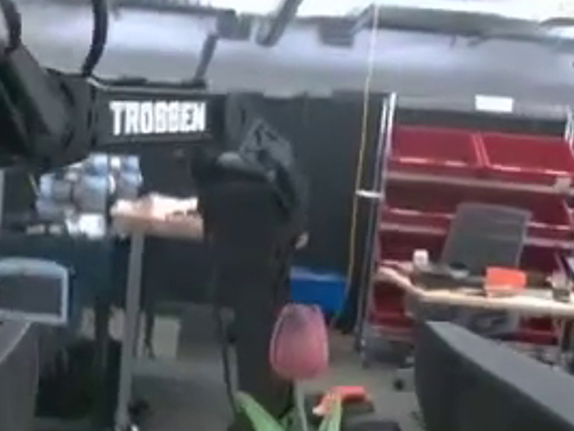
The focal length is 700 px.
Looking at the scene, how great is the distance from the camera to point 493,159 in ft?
14.451

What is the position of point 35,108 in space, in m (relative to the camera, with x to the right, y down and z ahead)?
(-0.123, -0.053, 0.324)

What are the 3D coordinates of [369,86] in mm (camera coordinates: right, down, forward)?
(514, -843, 4739)

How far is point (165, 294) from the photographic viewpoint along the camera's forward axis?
2944 millimetres

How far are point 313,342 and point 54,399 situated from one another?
8.753 feet

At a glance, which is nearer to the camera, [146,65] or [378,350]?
[378,350]

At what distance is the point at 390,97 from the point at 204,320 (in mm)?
2061

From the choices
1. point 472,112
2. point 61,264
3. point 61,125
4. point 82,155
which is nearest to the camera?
point 61,125

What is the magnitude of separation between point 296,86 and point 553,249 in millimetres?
1839

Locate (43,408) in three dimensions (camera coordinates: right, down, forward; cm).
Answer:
(-102.9, 82.0, 279.3)

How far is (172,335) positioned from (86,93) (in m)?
2.877

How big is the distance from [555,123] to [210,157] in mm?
4478

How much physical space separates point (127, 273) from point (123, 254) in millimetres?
83

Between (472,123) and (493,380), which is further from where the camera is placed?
(472,123)

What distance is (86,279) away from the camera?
2.681 m

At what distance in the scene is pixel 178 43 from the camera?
4.621 meters

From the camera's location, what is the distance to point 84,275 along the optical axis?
8.785 ft

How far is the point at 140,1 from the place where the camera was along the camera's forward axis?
4547mm

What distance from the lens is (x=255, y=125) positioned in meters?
0.515

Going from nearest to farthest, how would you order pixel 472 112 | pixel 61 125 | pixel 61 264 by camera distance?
pixel 61 125, pixel 61 264, pixel 472 112

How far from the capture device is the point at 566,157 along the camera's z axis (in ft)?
14.592

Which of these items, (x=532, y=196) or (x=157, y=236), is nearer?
(x=157, y=236)

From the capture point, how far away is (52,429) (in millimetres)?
2693
